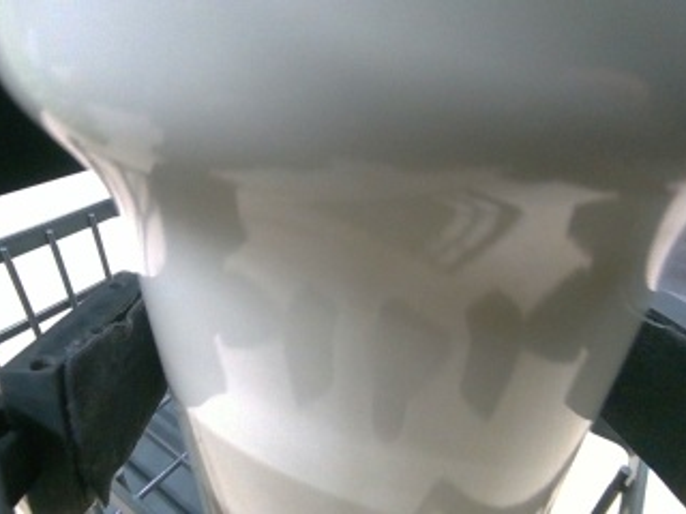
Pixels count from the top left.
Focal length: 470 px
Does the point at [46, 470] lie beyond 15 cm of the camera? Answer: No.
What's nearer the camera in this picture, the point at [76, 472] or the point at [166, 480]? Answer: The point at [76, 472] is nearer the lens.
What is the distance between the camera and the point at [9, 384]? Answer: The point at [9, 384] sits about 6.0 cm away.
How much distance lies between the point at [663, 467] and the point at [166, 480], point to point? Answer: It's about 21.8 cm.
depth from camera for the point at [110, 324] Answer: Its depth is about 7.0 cm.
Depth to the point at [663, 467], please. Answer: Approximately 7.3 cm.
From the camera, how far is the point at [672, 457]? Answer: About 7.1 cm.
